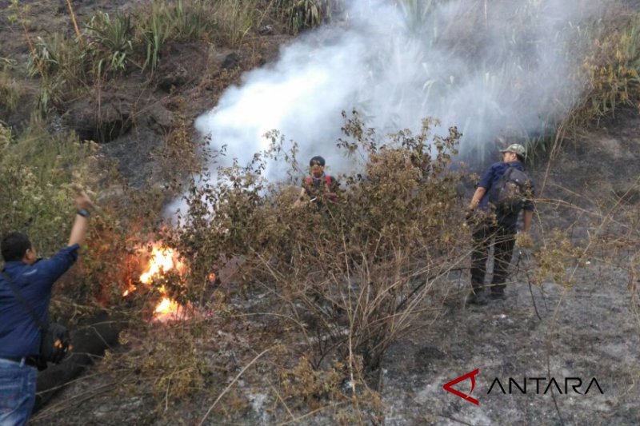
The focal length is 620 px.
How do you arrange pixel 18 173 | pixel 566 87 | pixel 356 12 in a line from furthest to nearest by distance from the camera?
pixel 356 12, pixel 566 87, pixel 18 173

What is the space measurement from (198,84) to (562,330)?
599 cm

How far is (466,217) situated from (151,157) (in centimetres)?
421

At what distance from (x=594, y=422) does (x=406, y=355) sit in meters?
1.34

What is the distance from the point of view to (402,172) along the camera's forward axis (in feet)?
14.9

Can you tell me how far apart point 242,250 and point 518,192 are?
7.14 feet

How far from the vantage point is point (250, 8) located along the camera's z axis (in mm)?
9867

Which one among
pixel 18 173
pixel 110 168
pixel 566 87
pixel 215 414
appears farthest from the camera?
pixel 566 87

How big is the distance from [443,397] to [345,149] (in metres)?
3.82

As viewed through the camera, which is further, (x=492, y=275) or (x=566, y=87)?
(x=566, y=87)

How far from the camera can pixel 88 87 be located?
8.39m

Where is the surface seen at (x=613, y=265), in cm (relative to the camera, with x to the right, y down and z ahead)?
(255, 46, 538)

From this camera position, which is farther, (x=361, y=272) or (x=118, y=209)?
(x=118, y=209)

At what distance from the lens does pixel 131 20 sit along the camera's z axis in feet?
31.0

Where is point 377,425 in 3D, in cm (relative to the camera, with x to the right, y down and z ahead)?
(35, 130, 377)

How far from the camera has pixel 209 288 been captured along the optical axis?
491 cm

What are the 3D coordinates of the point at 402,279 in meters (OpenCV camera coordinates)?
(0.55, 0.44, 4.10)

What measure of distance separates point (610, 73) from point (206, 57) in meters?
5.46

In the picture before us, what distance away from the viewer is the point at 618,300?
5332 millimetres

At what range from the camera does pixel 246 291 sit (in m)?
4.51

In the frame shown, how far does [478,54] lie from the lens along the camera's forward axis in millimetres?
8766

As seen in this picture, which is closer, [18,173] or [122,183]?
[18,173]

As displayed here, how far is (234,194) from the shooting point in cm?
455
